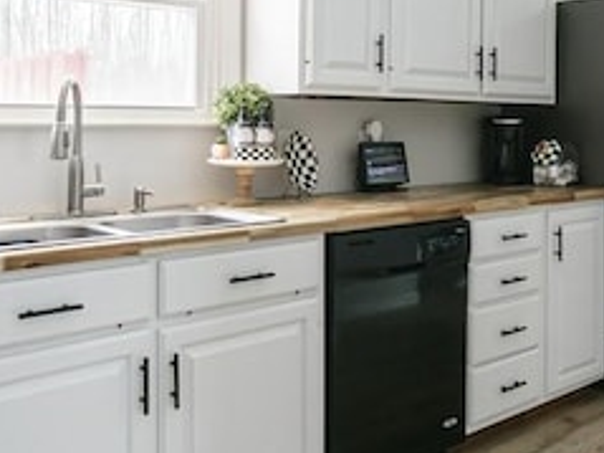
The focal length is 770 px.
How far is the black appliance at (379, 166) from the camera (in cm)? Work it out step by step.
Edge pixels: (355, 166), (408, 166)
Real size ≈ 23.0 cm
Size in pixels = 408 - 355 = 53 px
Distance = focal length · real size / size in pixels = 770 · 23.0 / 53 = 334.2 cm
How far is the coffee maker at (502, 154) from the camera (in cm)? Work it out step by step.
Edge pixels: (504, 115), (504, 186)
Real size ≈ 35.1 cm
Size in pixels = 186 - 115 = 71 px
Distance = focal length · real size / size in pixels = 770 · 35.1 / 71 = 380.7 cm
